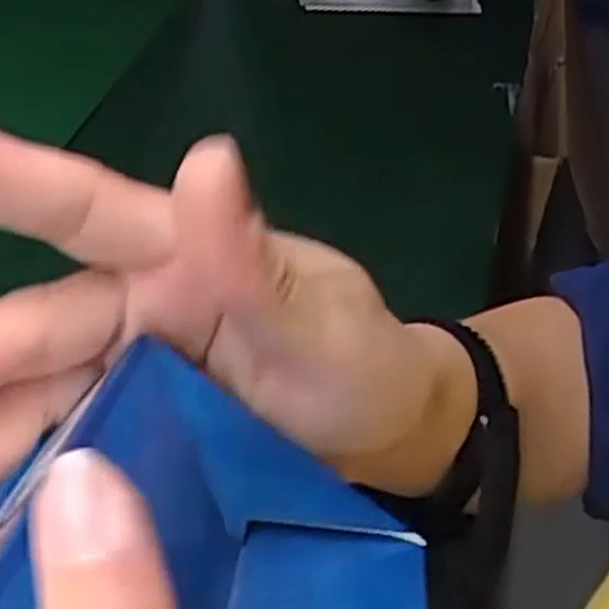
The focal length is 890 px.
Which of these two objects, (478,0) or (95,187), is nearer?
(95,187)

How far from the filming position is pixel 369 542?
0.20 meters

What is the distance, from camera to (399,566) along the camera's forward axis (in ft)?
0.66

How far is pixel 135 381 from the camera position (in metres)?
0.18

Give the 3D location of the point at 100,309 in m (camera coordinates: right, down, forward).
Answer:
(-0.042, 0.001, 0.183)

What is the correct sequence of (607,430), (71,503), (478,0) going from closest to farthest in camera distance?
(71,503), (607,430), (478,0)

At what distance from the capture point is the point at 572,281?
0.38m

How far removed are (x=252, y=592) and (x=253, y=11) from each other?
27.01 inches

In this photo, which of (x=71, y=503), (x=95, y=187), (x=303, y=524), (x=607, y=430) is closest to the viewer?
(x=71, y=503)

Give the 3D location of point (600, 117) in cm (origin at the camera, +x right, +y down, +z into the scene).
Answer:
(61.8, -39.1, 184.1)

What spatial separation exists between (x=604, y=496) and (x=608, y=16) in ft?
5.86

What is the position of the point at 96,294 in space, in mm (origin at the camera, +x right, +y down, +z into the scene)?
(-42, -2, 181)

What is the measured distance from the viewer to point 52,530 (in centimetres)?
11.5

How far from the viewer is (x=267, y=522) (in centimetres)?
19.1

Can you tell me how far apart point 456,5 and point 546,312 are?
47.0cm

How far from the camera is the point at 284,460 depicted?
0.20m

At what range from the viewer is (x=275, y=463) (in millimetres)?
198

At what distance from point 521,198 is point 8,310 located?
979 millimetres

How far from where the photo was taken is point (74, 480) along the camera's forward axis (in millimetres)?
118

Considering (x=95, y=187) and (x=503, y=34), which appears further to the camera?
(x=503, y=34)

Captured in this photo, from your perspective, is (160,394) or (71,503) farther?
(160,394)

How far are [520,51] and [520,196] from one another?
0.28 metres
